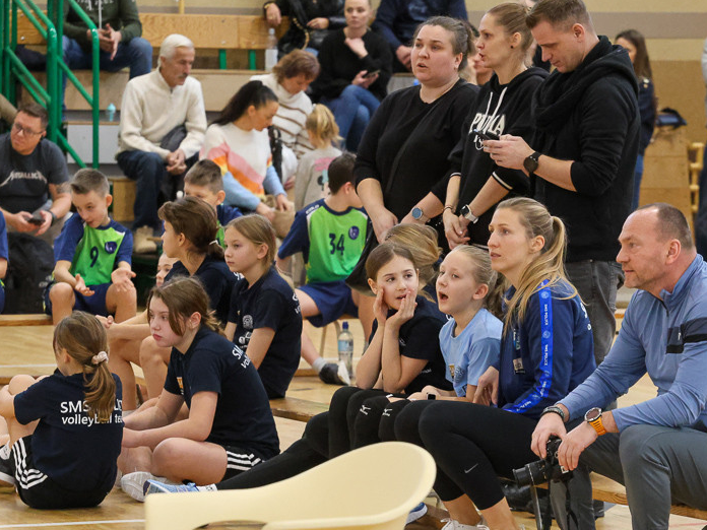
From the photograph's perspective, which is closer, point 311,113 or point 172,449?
point 172,449

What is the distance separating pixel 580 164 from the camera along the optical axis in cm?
833

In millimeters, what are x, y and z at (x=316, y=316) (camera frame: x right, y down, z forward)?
(-190, 263, 13250)

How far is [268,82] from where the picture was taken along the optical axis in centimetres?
1768

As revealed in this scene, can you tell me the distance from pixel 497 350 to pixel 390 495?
252 centimetres

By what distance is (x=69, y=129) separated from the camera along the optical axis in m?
19.2

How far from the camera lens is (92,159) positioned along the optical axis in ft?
62.3

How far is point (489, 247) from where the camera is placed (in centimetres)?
755

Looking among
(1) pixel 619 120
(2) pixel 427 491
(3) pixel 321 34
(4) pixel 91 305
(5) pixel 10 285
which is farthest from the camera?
(3) pixel 321 34

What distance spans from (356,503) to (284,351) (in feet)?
15.9

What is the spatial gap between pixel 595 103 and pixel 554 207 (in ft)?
1.38

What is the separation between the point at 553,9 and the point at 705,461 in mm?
2198

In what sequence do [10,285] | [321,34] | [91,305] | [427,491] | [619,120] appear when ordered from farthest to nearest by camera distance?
[321,34]
[10,285]
[91,305]
[619,120]
[427,491]

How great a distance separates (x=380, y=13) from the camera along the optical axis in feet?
66.8

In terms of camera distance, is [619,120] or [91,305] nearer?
[619,120]

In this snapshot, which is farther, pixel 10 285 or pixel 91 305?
pixel 10 285

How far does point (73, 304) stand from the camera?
1349cm

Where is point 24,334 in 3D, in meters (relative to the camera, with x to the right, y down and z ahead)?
(-2.08, 0.44, 16.34)

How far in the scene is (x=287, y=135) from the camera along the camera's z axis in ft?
58.6

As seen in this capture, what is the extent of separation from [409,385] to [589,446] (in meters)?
1.61

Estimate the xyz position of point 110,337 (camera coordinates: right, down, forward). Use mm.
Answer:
(-1055, 315, 11193)

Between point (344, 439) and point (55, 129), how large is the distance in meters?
10.9

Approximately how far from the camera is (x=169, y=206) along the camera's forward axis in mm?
10717
